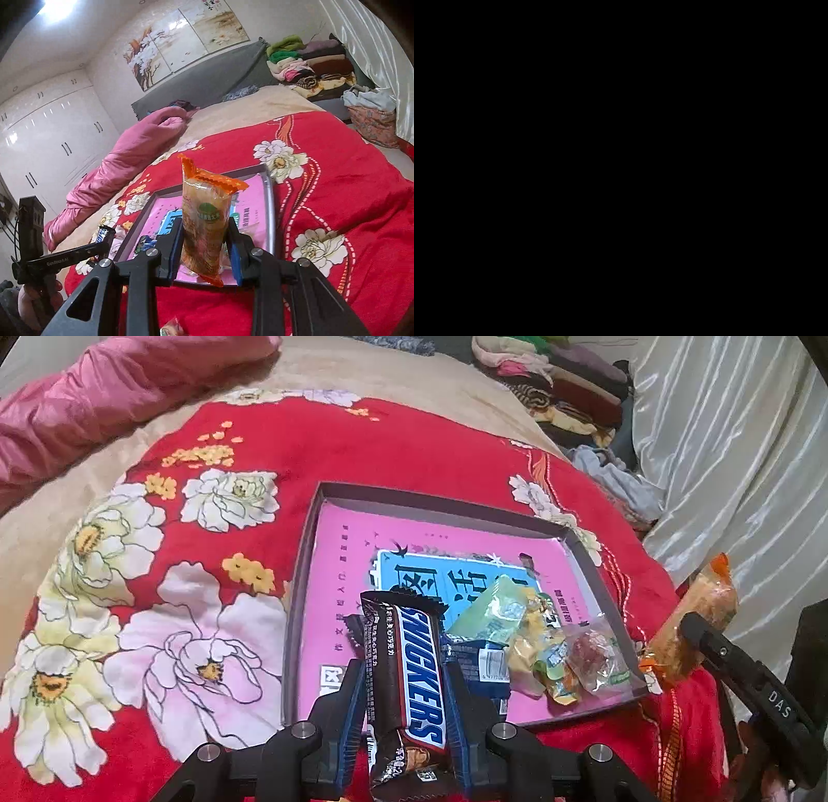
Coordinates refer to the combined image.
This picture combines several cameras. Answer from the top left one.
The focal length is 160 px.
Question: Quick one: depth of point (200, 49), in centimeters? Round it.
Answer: 164

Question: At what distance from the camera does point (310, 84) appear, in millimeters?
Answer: 983

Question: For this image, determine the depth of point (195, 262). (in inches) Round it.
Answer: 4

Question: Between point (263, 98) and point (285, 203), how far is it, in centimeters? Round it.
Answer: 107

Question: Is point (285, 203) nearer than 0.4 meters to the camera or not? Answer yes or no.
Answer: Yes

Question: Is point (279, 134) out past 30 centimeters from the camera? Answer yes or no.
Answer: Yes

